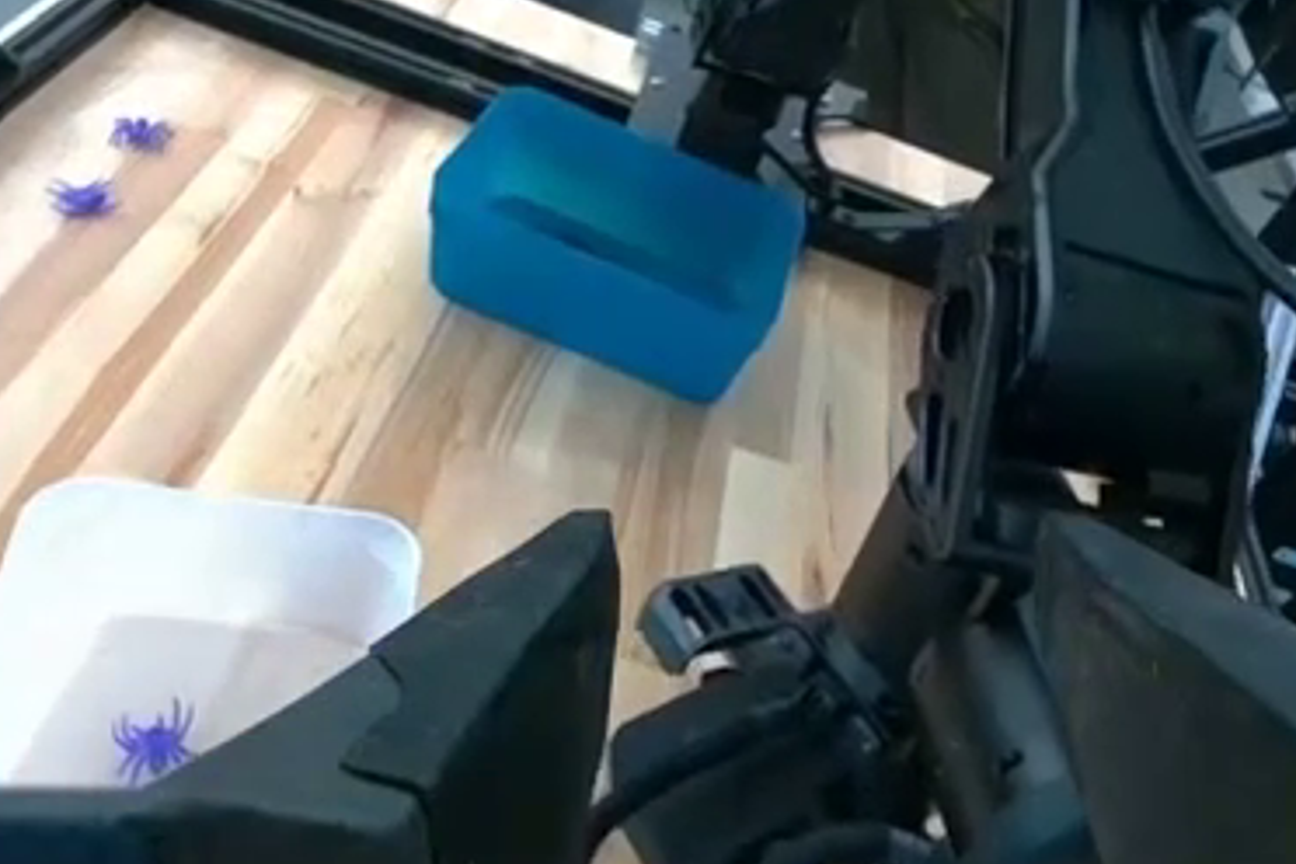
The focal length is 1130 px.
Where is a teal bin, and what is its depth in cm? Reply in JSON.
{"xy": [684, 238], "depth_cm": 66.2}
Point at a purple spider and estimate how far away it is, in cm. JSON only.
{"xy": [151, 743], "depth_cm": 38.4}
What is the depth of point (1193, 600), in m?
0.084
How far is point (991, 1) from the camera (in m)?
1.824
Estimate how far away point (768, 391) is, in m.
0.631
